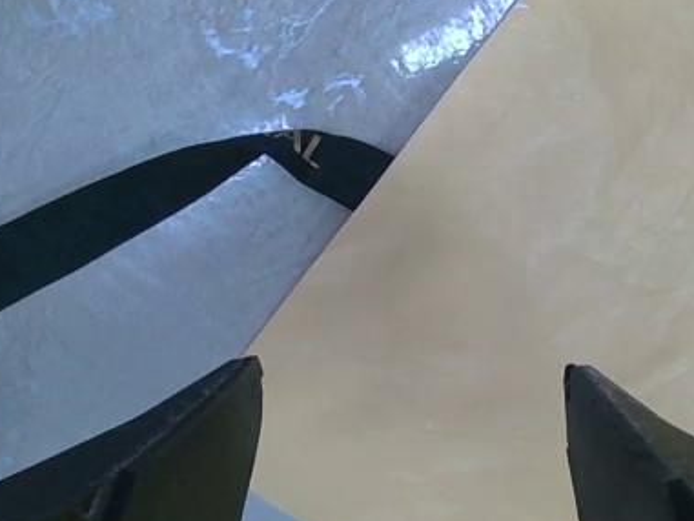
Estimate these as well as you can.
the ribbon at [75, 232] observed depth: 24 cm
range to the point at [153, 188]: 24 cm
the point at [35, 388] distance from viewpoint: 26 cm
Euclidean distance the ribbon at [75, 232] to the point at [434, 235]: 12 cm
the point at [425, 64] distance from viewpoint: 23 cm
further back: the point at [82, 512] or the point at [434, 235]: The point at [434, 235]
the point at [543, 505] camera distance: 25 cm
